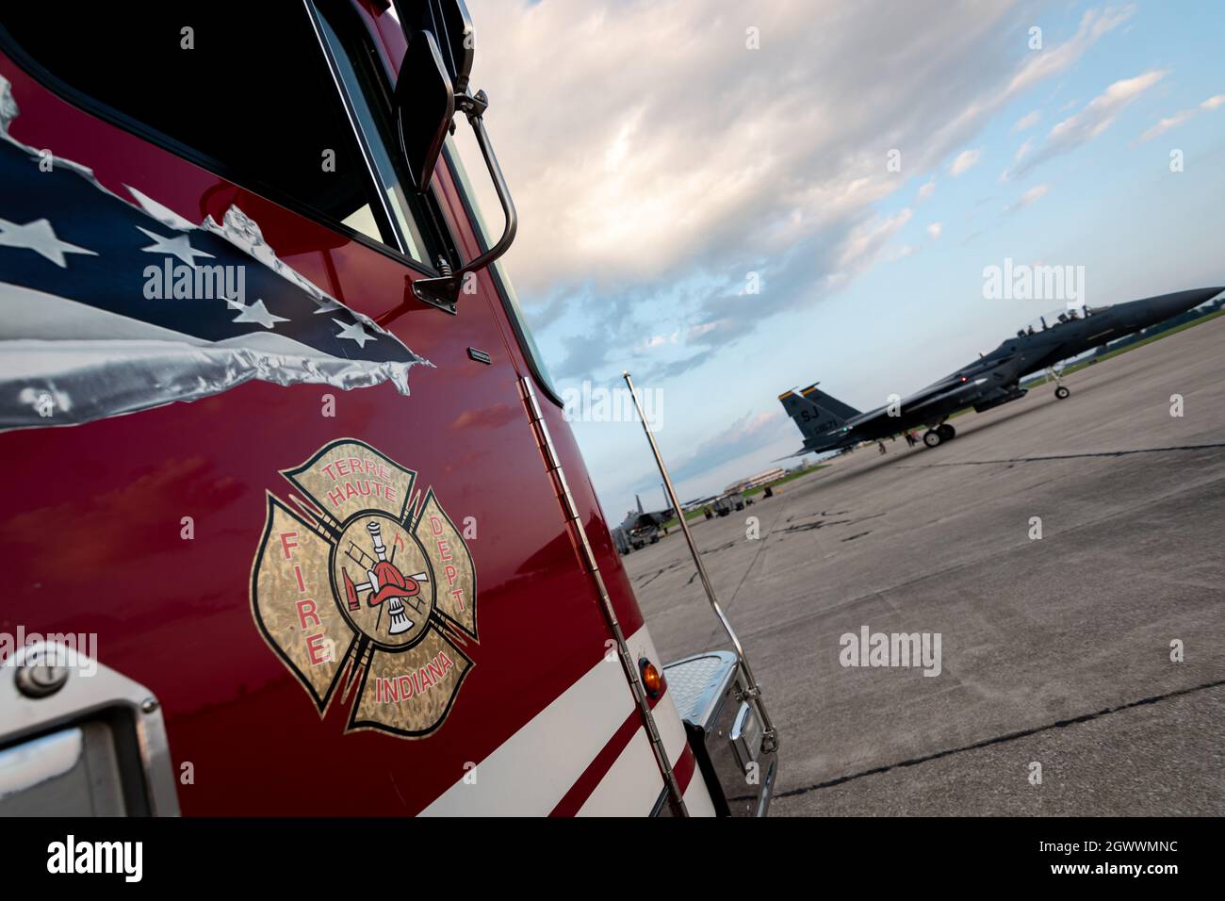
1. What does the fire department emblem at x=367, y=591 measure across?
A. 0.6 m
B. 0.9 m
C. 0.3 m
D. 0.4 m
D
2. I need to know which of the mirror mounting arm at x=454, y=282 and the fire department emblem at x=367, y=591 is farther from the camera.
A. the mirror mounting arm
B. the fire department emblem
A
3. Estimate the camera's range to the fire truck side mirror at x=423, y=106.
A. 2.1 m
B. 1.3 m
B
